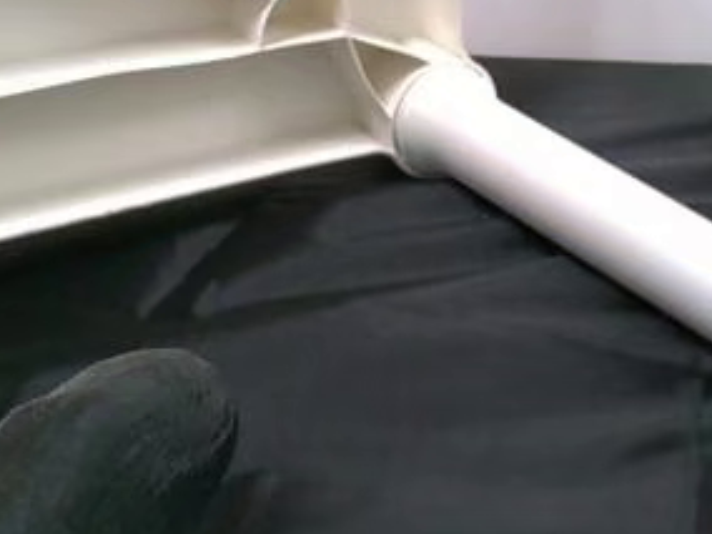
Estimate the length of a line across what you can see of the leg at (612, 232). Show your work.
Physical size ≈ 3.4 cm
Endpoints: (592, 267), (642, 182)
Size in pixels = √((642 − 592)² + (267 − 182)²) = 99 px
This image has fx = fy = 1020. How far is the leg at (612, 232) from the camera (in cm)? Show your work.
Depth = focal length × physical size / size in pixels = 1020 × 3.4 / 99 = 35.0 cm
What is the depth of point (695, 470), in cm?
26.9
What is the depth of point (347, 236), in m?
0.392
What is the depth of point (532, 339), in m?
0.326
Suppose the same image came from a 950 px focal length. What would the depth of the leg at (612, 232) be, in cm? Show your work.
Depth = focal length × physical size / size in pixels = 950 × 3.4 / 99 = 32.6 cm
